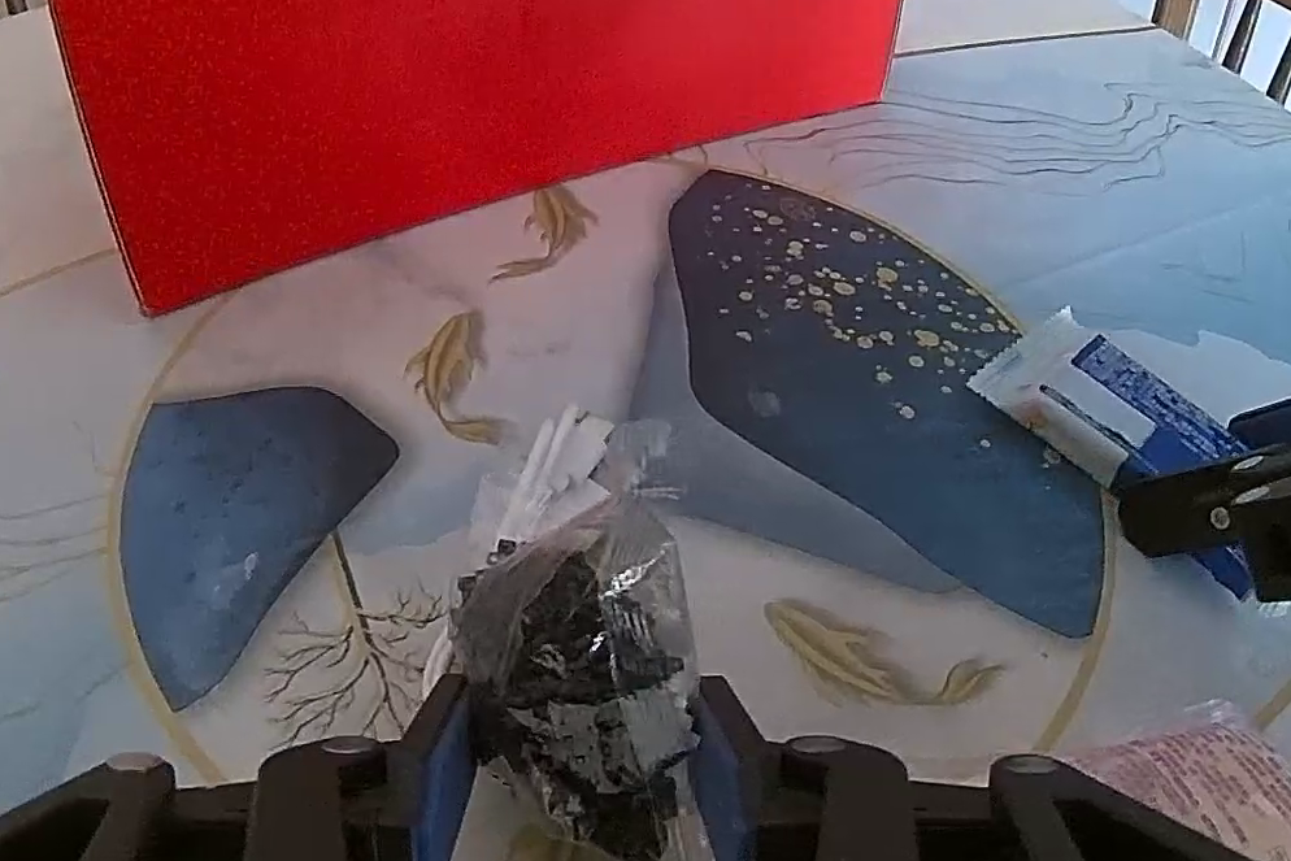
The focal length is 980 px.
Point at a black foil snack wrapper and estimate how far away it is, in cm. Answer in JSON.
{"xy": [573, 635], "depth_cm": 14.1}
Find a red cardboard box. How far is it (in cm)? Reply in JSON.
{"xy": [348, 14], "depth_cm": 22.6}
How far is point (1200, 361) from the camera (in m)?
0.253
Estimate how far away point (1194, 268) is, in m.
0.286
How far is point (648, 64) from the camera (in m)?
0.286
